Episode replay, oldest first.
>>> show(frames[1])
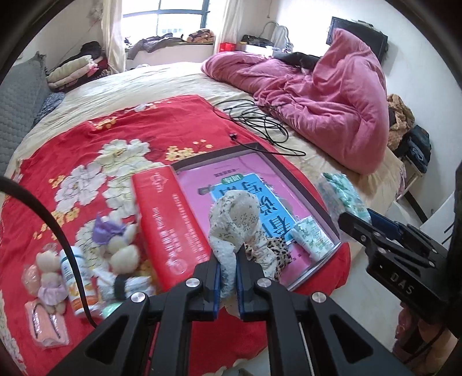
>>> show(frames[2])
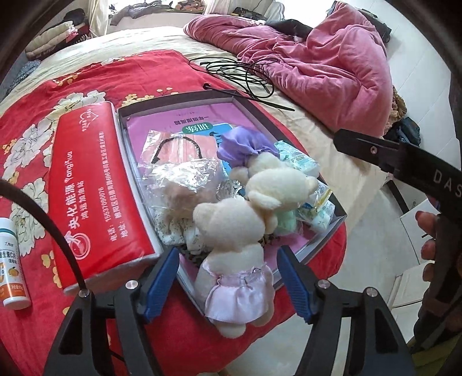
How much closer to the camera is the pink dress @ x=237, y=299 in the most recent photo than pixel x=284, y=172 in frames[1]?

11in.

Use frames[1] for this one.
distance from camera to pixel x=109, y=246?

8in.

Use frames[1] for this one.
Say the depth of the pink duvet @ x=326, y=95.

19in.

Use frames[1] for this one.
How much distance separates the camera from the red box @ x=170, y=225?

8in.

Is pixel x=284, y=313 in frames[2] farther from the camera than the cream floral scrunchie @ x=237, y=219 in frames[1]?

Yep.

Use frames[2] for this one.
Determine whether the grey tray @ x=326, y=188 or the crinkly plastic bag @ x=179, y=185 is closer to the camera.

The crinkly plastic bag.

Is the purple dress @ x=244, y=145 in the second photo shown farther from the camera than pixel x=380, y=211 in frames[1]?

Nope.

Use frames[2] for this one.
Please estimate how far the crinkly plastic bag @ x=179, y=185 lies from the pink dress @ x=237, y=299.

4in.

